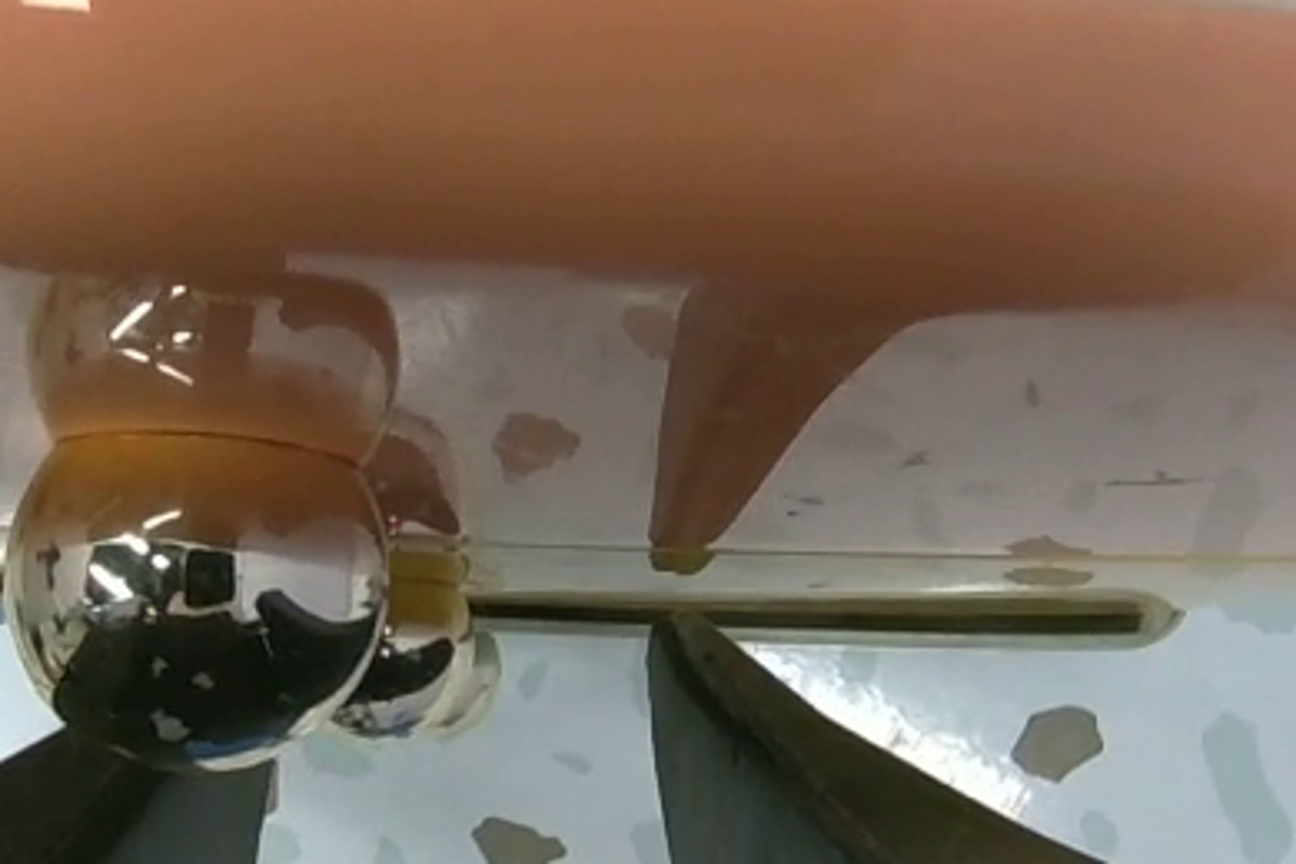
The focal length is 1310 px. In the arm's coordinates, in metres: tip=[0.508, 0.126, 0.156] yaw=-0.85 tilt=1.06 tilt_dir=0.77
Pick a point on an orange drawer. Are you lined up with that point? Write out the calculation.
Orange drawer: pixel (443, 104)
Spot straight below the gripper: (456, 642)
Offset right in the image ≈ 0.009 m
Offset up in the image ≈ 0.015 m
Image right, in the arm's axes = (cos(yaw), sin(yaw)) = (cos(-0.85), sin(-0.85)) = (0.660, -0.751)
Image up, in the arm's axes = (-sin(yaw), cos(yaw)) = (0.751, 0.660)
Move = offset right × image right + offset up × image up = 0.009 × (0.660, -0.751) + 0.015 × (0.751, 0.660) = (0.017, 0.003) m
Goal = tip + move = (0.508, 0.126) + (0.017, 0.003) = (0.525, 0.129) m
Length of the move = √(0.017² + 0.003²) = 0.017 m
Lined up (within 0.02 m)? 0.017 < 0.02, so yes
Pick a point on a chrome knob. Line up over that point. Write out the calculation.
Chrome knob: pixel (201, 603)
Spot straight below the gripper: (456, 642)
Offset right in the image ≈ -0.007 m
Offset up in the image ≈ -0.002 m
Image right, in the arm's axes = (cos(yaw), sin(yaw)) = (cos(-0.85), sin(-0.85)) = (0.660, -0.751)
Image up, in the arm's axes = (-sin(yaw), cos(yaw)) = (0.751, 0.660)
Move = offset right × image right + offset up × image up = -0.007 × (0.660, -0.751) + (-0.002) × (0.751, 0.660) = (-0.006, 0.004) m
Goal = tip + move = (0.508, 0.126) + (-0.006, 0.004) = (0.502, 0.130) m
Length of the move = √((-0.006)² + 0.004²) = 0.007 m
Lined up to begin with (within 0.02 m)? 0.007 < 0.02, so yes
